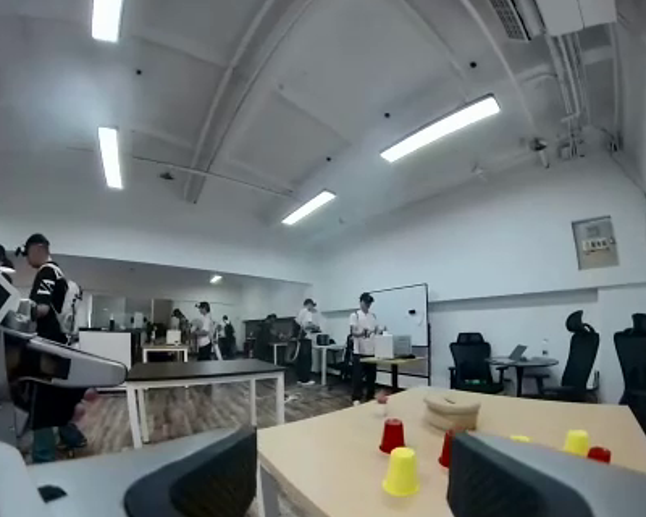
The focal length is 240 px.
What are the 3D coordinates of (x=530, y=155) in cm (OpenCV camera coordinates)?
(244.8, -139.4, 236.8)

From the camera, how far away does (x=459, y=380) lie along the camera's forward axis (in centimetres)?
229.1

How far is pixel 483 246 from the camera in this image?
278.6 cm

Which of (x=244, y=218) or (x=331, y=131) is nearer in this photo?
(x=331, y=131)

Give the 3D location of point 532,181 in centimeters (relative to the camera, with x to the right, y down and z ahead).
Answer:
(248.5, -107.4, 239.7)

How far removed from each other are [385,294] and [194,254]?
133.74 inches

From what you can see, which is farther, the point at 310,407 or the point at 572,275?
the point at 310,407

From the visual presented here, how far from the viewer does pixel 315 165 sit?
142.58 inches

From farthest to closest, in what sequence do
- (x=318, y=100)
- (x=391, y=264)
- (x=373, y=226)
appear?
1. (x=373, y=226)
2. (x=391, y=264)
3. (x=318, y=100)

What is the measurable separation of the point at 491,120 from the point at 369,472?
3211mm

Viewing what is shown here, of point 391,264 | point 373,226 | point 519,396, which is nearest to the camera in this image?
point 519,396

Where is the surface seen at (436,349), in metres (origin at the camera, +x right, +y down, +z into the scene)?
(1.617, 1.252, 3.044)

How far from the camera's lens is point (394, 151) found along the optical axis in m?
2.348

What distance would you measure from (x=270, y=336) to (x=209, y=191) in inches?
133.81

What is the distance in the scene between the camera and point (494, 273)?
259.5 centimetres

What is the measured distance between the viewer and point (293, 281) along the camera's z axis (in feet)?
17.443

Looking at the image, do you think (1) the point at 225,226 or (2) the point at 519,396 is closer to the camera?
(2) the point at 519,396

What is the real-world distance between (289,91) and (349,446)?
3008 mm

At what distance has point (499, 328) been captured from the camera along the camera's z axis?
2441 mm

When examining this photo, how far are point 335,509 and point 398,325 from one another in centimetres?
336.5

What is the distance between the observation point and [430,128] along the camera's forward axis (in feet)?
6.555

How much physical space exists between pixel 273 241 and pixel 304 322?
1.855 metres

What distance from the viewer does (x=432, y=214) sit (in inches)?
138.85
